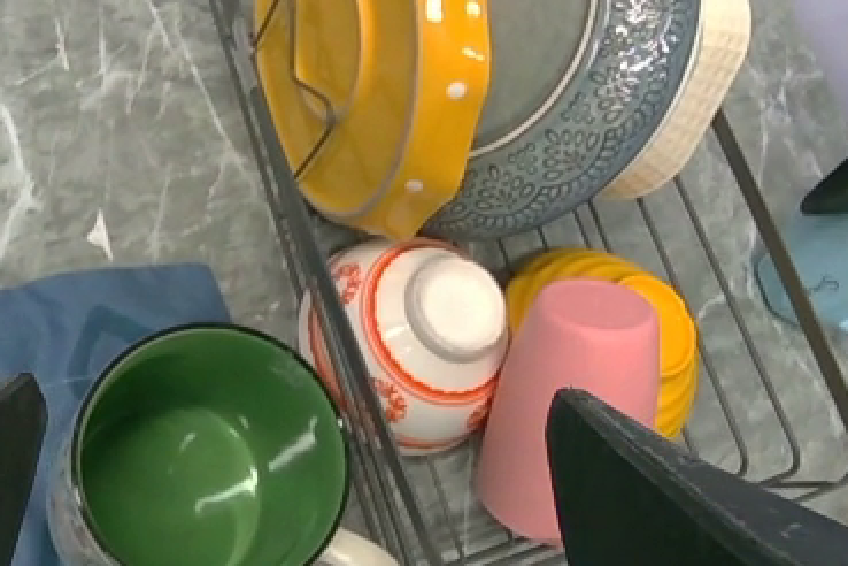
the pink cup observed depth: 371 mm
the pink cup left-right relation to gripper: right
